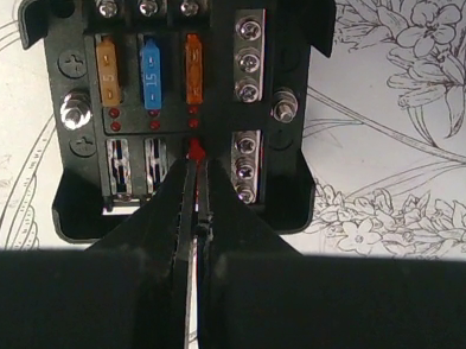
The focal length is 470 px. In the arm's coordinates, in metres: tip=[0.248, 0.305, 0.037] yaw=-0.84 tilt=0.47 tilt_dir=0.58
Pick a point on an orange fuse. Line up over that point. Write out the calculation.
Orange fuse: pixel (193, 68)
Spot straight below the gripper: (180, 123)
Gap right in the picture ≈ 0.003 m
Gap up in the picture ≈ 0.032 m
Picture right, in the arm's axes = (cos(yaw), sin(yaw)) = (cos(-0.84), sin(-0.84)) = (0.667, -0.745)
Picture up, in the arm's axes = (-sin(yaw), cos(yaw)) = (0.745, 0.667)
Move = gap right × picture right + gap up × picture up = 0.003 × (0.667, -0.745) + 0.032 × (0.745, 0.667) = (0.026, 0.019) m
Goal = tip + move = (0.248, 0.305) + (0.026, 0.019) = (0.274, 0.324) m
Distance to move = √(0.026² + 0.019²) = 0.032 m
Lined up to begin with (within 0.02 m)? 0.032 ≥ 0.02, so no
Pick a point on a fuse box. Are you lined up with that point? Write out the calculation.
Fuse box: pixel (174, 115)
Spot straight below the gripper: (180, 123)
Gap right in the picture ≈ -0.002 m
Gap up in the picture ≈ 0.015 m
Picture right, in the arm's axes = (cos(yaw), sin(yaw)) = (cos(-0.84), sin(-0.84)) = (0.667, -0.745)
Picture up, in the arm's axes = (-sin(yaw), cos(yaw)) = (0.745, 0.667)
Move = gap right × picture right + gap up × picture up = -0.002 × (0.667, -0.745) + 0.015 × (0.745, 0.667) = (0.010, 0.011) m
Goal = tip + move = (0.248, 0.305) + (0.010, 0.011) = (0.258, 0.316) m
Distance to move = √(0.010² + 0.011²) = 0.015 m
Lined up (within 0.02 m)? 0.015 < 0.02, so yes
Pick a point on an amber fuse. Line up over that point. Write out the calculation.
Amber fuse: pixel (108, 71)
Spot straight below the gripper: (180, 123)
Gap right in the picture ≈ -0.022 m
Gap up in the picture ≈ 0.031 m
Picture right, in the arm's axes = (cos(yaw), sin(yaw)) = (cos(-0.84), sin(-0.84)) = (0.667, -0.745)
Picture up, in the arm's axes = (-sin(yaw), cos(yaw)) = (0.745, 0.667)
Move = gap right × picture right + gap up × picture up = -0.022 × (0.667, -0.745) + 0.031 × (0.745, 0.667) = (0.008, 0.037) m
Goal = tip + move = (0.248, 0.305) + (0.008, 0.037) = (0.256, 0.342) m
Distance to move = √(0.008² + 0.037²) = 0.038 m
Lined up to begin with (within 0.02 m)? 0.038 ≥ 0.02, so no
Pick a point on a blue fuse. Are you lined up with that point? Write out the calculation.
Blue fuse: pixel (152, 74)
Spot straight below the gripper: (180, 123)
Gap right in the picture ≈ -0.008 m
Gap up in the picture ≈ 0.031 m
Picture right, in the arm's axes = (cos(yaw), sin(yaw)) = (cos(-0.84), sin(-0.84)) = (0.667, -0.745)
Picture up, in the arm's axes = (-sin(yaw), cos(yaw)) = (0.745, 0.667)
Move = gap right × picture right + gap up × picture up = -0.008 × (0.667, -0.745) + 0.031 × (0.745, 0.667) = (0.018, 0.027) m
Goal = tip + move = (0.248, 0.305) + (0.018, 0.027) = (0.266, 0.332) m
Distance to move = √(0.018² + 0.027²) = 0.032 m
Lined up (within 0.02 m)? 0.032 ≥ 0.02, so no
